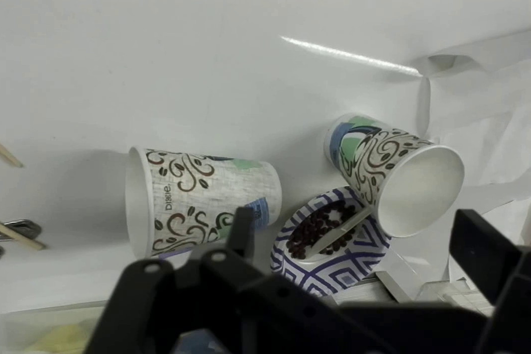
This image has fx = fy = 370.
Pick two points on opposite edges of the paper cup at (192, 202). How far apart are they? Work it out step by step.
True size ≈ 13.6 cm
Edge pixels: (126, 202), (281, 202)
Size in the image = 281 - 126 = 155 px
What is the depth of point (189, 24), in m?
0.276
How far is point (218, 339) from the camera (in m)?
0.112
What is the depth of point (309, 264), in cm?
44.9
